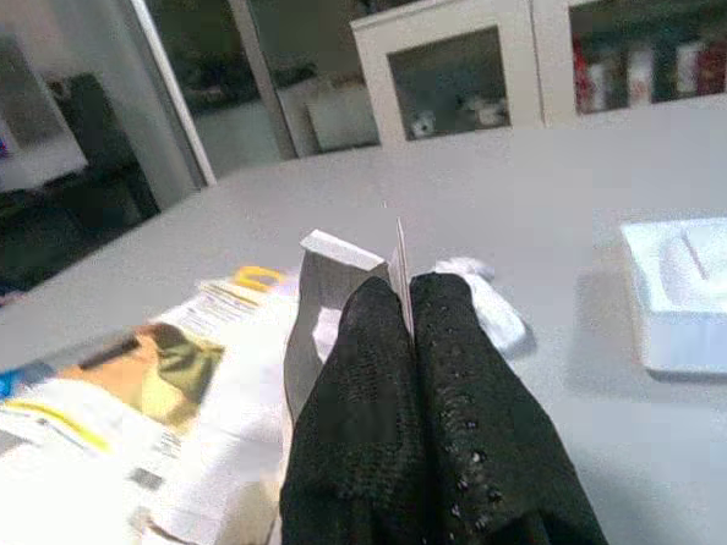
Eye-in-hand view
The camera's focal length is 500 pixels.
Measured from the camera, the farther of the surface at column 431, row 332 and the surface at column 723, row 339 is the surface at column 723, row 339.
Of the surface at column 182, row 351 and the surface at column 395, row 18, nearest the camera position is the surface at column 182, row 351.
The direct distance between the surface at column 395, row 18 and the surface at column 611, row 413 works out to 37 inches.
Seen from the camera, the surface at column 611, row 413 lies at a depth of 8 inches.
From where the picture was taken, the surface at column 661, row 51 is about 35 inches away.
